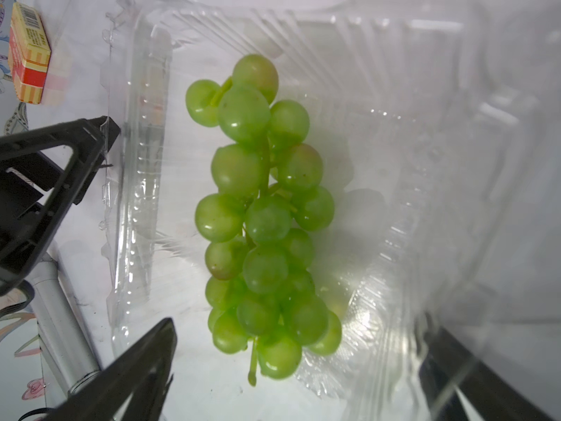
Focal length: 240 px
how much behind the surface at [460, 309] is the surface at [165, 118]
A. 6.6 inches B. 3.6 inches C. 11.8 inches
Answer:
B
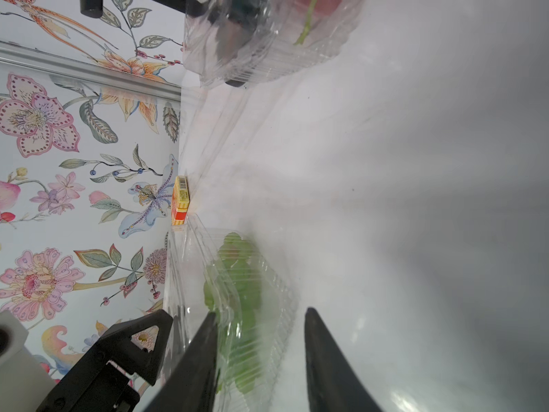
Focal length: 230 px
how much behind the surface at [532, 392] is the surface at [72, 101]
A. 29.5 inches B. 52.2 inches C. 92.3 inches D. 16.7 inches
Answer:
D
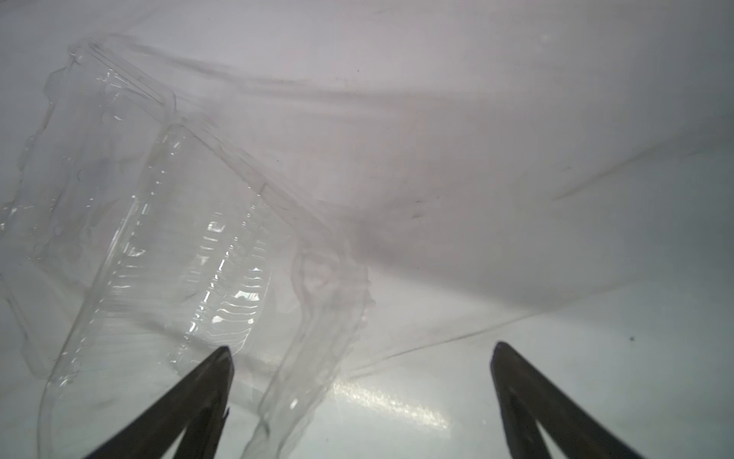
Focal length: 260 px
how much behind the surface at [611, 327] is the surface at [70, 59]
A. 1.3 inches B. 2.6 inches C. 5.3 inches D. 11.0 inches
Answer:
B
